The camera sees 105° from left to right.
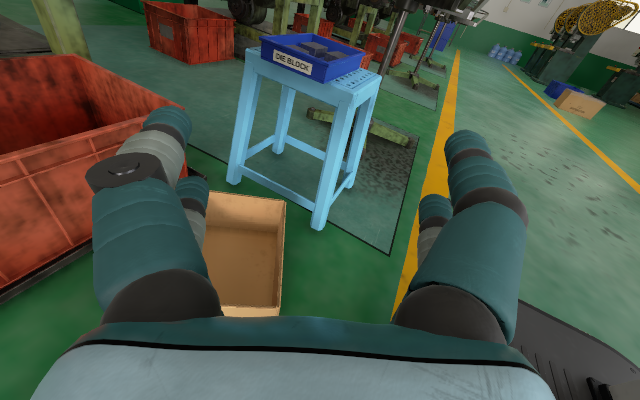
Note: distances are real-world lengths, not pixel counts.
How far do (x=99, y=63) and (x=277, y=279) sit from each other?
1.634 m

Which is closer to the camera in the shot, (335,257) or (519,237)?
(519,237)

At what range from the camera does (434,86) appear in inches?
112.82

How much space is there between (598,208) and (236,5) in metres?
2.768

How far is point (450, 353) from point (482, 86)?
5014 millimetres

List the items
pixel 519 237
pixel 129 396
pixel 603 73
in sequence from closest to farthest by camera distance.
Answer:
pixel 129 396 < pixel 519 237 < pixel 603 73

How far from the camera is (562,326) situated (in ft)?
1.509

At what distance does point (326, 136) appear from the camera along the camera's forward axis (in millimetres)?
1343

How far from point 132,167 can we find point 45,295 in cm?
70.9

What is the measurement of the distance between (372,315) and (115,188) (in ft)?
2.263

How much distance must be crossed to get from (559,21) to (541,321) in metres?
11.170

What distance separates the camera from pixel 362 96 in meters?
0.626

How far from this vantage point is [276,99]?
1555mm

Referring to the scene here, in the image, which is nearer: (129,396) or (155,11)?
(129,396)

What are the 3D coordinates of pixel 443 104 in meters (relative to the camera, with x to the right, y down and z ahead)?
(1.234, -0.954, 2.488)

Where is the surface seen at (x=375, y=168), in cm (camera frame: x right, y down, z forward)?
(27.1, -15.4, 121.5)

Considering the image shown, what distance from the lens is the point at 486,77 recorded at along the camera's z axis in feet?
16.115

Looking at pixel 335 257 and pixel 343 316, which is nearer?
pixel 343 316

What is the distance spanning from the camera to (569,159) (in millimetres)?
2124

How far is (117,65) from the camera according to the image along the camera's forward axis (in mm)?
1373

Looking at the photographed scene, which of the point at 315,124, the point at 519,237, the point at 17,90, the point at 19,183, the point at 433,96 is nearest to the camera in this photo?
the point at 519,237

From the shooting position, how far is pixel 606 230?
4.334 feet

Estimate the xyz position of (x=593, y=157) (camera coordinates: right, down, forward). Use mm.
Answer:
(2595, -403, 2361)
